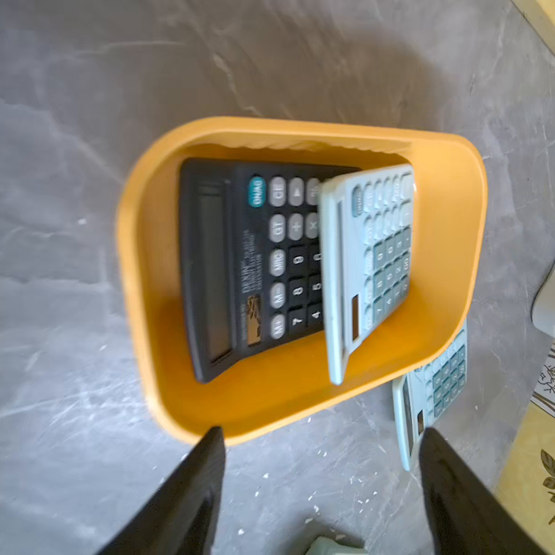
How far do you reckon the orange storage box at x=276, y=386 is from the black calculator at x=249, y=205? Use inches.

4.4 inches

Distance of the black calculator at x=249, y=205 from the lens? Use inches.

7.2 inches

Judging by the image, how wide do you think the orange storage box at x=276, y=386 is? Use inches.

6.4 inches

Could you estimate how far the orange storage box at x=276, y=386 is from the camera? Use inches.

8.2 inches

